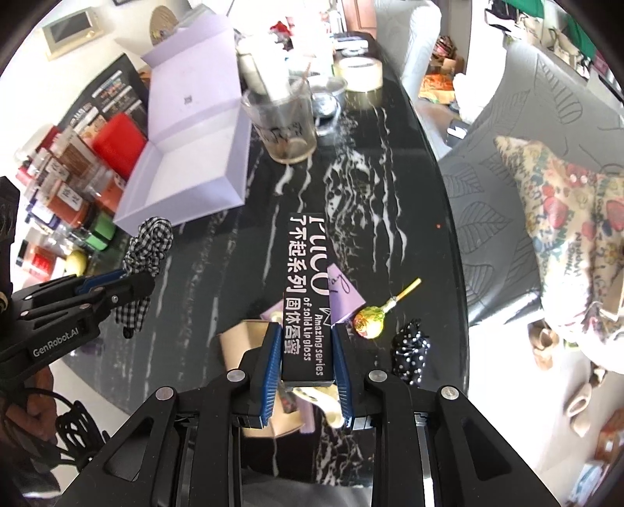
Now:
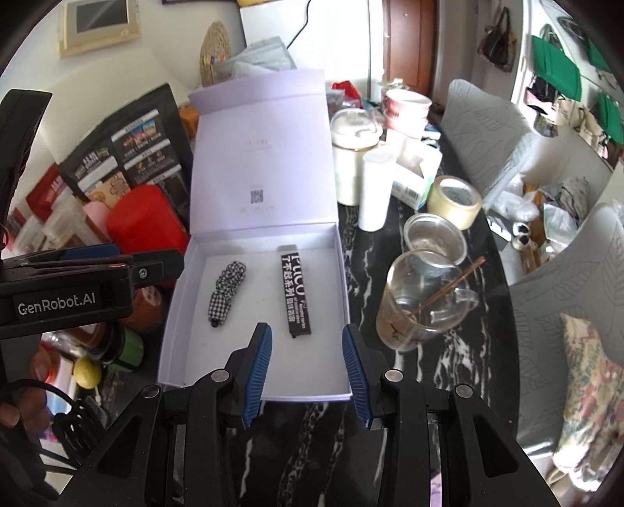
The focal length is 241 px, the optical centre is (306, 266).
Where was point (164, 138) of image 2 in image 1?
[127, 85]
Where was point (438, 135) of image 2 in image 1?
[365, 42]
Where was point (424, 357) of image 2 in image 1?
[313, 165]
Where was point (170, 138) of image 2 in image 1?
[131, 85]
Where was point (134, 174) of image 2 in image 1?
[110, 114]
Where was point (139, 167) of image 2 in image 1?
[113, 109]
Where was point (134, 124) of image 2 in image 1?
[106, 82]
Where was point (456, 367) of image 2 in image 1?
[349, 170]
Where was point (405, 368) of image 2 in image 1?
[293, 176]
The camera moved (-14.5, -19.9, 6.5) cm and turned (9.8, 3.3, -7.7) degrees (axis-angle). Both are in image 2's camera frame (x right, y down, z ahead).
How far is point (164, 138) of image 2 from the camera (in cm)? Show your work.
Same point in image 1: (127, 85)
Lens distortion: too large to triangulate
Depth by eye ≈ 28.0 cm
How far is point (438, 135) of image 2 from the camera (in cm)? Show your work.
Same point in image 1: (365, 42)
Lens distortion: too large to triangulate
Depth by eye ≈ 54.8 cm
